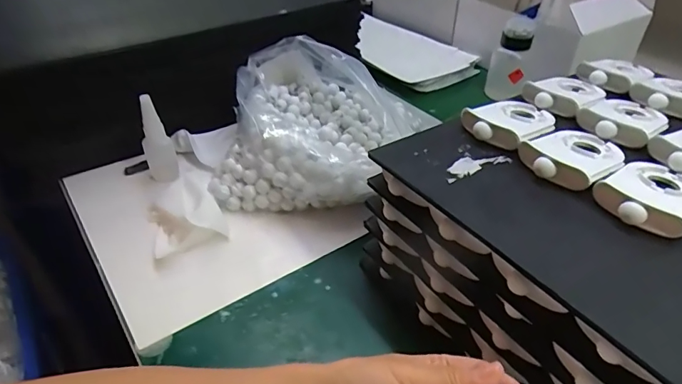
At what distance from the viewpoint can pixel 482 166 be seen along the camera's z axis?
1.194 ft

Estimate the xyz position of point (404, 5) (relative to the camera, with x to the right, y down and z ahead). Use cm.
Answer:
(14.2, -41.5, 103.0)

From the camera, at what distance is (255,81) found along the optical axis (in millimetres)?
572

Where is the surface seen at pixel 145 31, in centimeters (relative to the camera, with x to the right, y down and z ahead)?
(-26.1, -21.4, 61.9)

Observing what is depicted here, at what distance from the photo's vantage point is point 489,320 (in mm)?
326

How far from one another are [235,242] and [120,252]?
162mm

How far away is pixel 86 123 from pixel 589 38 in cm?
69.8

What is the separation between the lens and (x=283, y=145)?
0.471m

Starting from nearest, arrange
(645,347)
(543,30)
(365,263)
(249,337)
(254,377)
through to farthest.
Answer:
(645,347)
(254,377)
(249,337)
(365,263)
(543,30)

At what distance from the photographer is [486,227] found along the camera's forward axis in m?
0.306

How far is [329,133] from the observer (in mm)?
533

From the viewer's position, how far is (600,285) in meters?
0.263

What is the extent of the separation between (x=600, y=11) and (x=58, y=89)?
74.5 cm

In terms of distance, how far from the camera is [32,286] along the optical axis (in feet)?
3.346

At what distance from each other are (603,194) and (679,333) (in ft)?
0.347

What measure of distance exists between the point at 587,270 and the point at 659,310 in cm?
3.9

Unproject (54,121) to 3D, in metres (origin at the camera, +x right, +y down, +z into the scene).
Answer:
(-0.312, -0.077, 0.505)

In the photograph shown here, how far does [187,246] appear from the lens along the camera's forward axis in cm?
45.9

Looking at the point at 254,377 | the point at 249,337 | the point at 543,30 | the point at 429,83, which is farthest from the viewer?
the point at 429,83

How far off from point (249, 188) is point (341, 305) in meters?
0.160

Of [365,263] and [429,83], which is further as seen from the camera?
[429,83]

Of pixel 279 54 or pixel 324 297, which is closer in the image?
pixel 324 297

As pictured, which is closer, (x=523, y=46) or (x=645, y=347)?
(x=645, y=347)
